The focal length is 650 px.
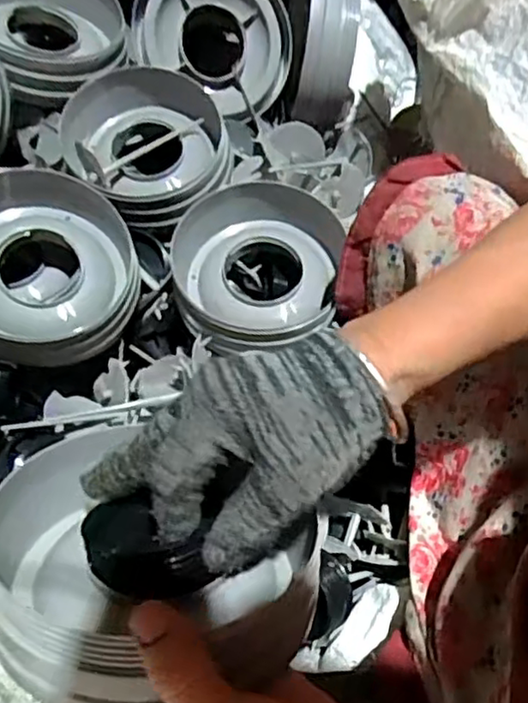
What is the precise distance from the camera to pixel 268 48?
810 mm

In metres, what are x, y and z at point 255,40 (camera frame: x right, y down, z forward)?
(-0.002, -0.340, 0.807)

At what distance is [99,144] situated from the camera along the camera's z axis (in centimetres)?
76.4

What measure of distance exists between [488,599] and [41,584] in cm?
27.9

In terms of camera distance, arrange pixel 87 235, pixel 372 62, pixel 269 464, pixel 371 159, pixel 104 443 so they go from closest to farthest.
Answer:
pixel 269 464 < pixel 104 443 < pixel 87 235 < pixel 371 159 < pixel 372 62

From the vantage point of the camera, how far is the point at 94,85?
0.75 metres

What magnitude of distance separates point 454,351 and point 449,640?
0.680 feet

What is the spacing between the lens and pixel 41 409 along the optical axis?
0.64 meters

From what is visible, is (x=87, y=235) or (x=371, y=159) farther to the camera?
(x=371, y=159)

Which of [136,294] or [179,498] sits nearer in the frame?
[179,498]

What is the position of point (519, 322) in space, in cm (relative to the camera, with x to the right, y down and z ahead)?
(12.4, -1.3, 31.0)

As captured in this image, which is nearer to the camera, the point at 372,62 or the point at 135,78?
the point at 135,78

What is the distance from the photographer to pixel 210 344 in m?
0.59

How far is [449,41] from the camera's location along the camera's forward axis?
581 millimetres

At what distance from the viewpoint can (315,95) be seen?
749 mm

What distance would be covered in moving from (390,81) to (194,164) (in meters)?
0.39

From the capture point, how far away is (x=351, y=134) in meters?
0.74

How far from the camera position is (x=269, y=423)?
0.27 m

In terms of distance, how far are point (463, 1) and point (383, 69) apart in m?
0.39

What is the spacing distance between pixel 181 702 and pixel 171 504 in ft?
0.28

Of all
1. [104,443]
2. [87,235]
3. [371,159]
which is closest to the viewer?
[104,443]

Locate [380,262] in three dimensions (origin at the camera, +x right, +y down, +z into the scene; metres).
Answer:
(0.090, -0.064, 0.504)

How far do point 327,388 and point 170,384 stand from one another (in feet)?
1.09
